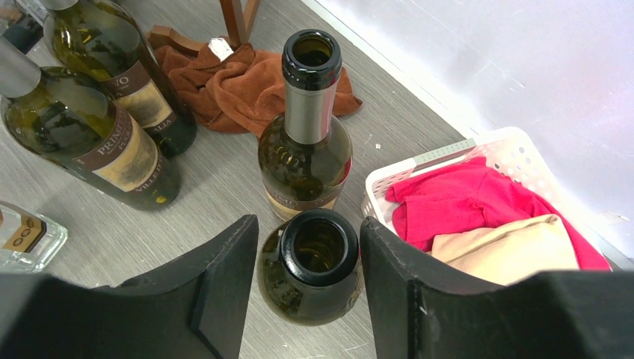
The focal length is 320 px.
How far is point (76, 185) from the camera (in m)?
0.418
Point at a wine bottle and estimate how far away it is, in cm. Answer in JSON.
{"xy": [304, 147], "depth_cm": 21.2}
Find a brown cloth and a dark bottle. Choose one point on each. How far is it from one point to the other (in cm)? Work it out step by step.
Brown cloth: pixel (229, 90), depth ≈ 41.6 cm
Dark bottle: pixel (66, 123), depth ≈ 23.4 cm
Offset in the image plane ≈ 10.5 cm
Depth offset = 41.6 - 23.4 = 18.2 cm
Distance = √(offset in the image plane² + depth offset²) = √(10.5² + 18.2²) = 21.0 cm
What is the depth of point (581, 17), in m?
0.301
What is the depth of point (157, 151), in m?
0.344
